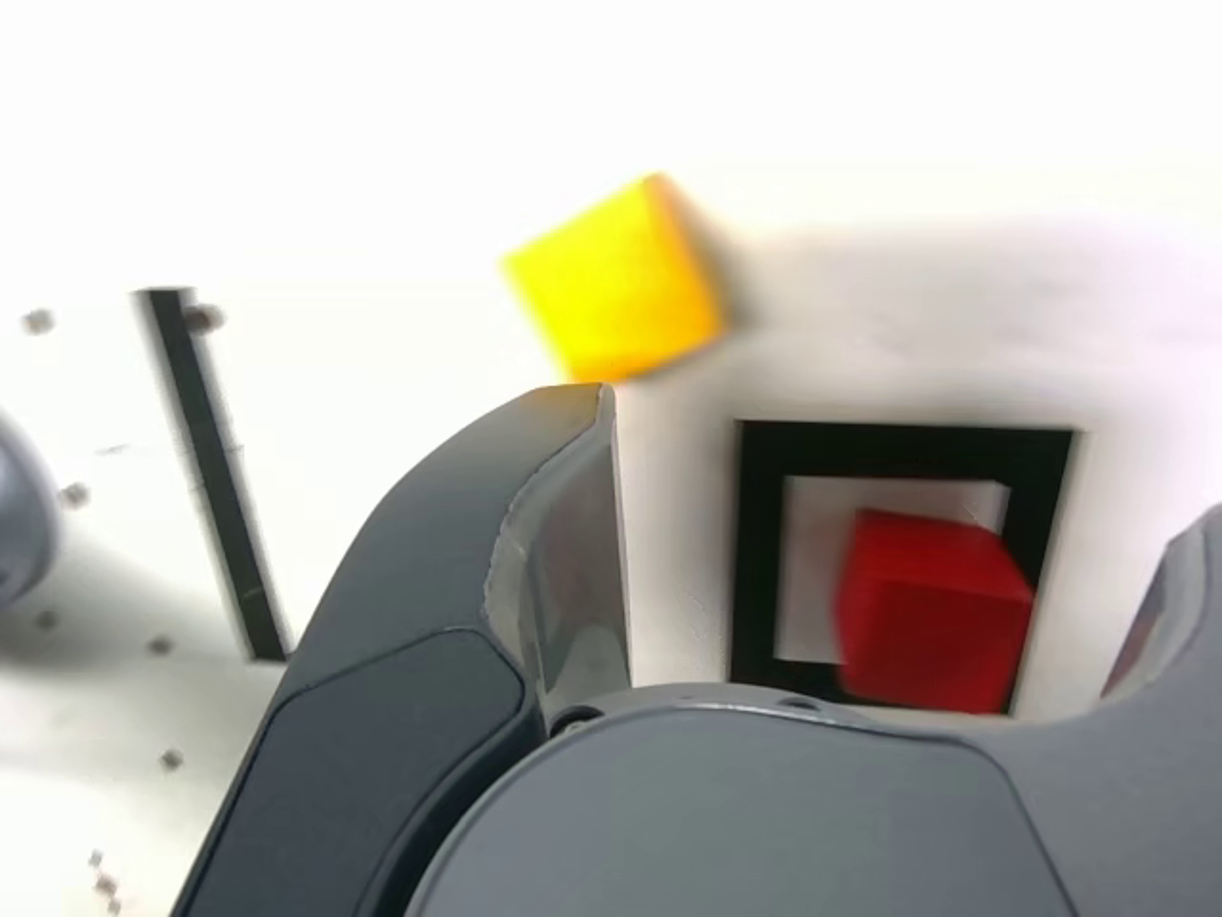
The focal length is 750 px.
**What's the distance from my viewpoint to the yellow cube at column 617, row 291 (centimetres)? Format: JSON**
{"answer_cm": 17.2}

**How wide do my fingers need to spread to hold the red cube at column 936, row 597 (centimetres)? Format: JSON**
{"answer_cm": 5.2}

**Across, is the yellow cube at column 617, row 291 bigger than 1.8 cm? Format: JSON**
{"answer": true}

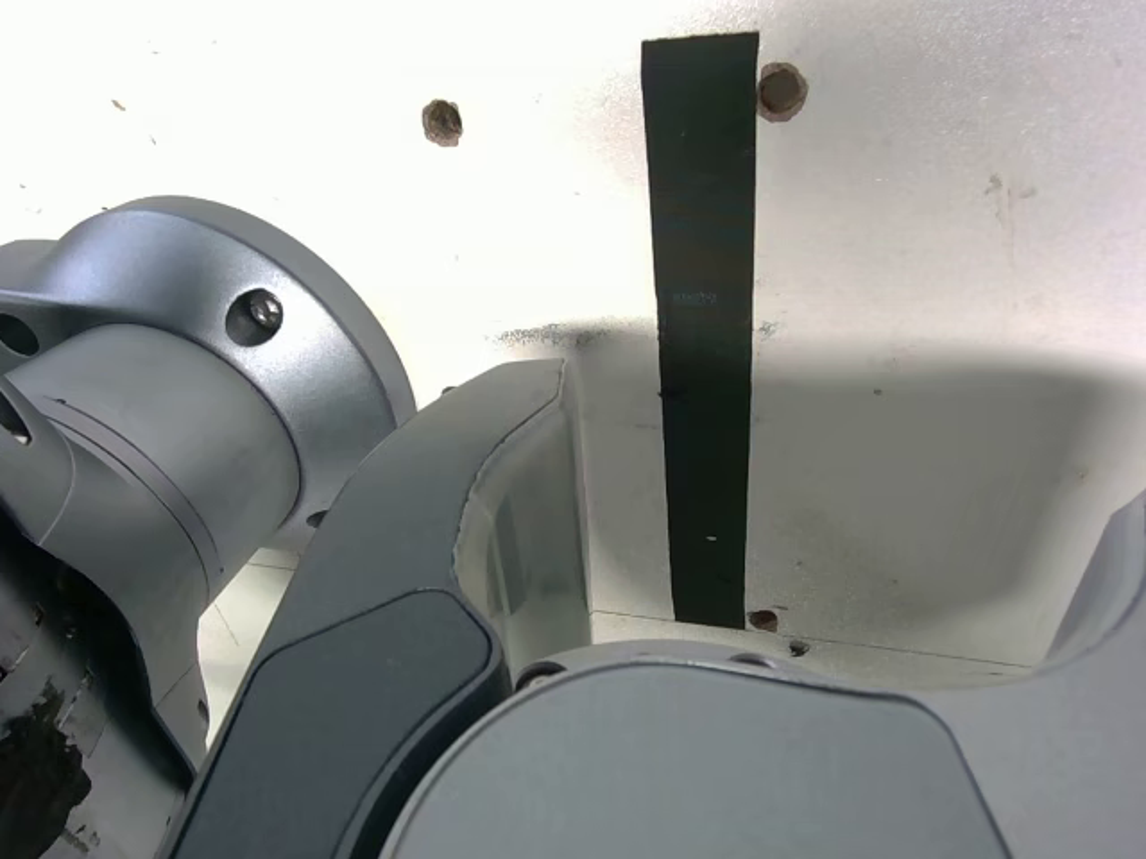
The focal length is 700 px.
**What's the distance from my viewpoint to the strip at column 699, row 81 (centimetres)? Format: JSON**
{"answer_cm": 12.2}

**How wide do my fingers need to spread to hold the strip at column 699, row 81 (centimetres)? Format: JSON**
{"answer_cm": 1.9}

